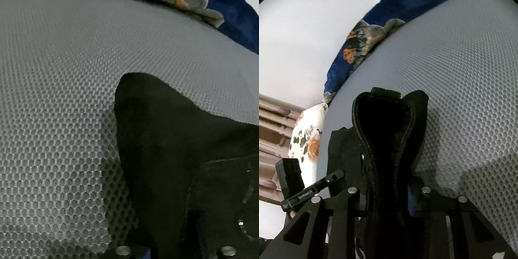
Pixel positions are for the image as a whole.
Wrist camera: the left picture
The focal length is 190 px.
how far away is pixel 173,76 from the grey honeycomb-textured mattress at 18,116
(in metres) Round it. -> ~0.18 metres.
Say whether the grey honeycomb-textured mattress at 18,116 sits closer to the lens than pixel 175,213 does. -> No.
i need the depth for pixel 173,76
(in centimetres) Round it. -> ~24 centimetres.
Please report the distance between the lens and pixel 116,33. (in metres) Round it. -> ~0.26 metres.
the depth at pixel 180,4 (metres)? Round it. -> ~0.36 metres.
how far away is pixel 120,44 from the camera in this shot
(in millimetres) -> ~243 millimetres.
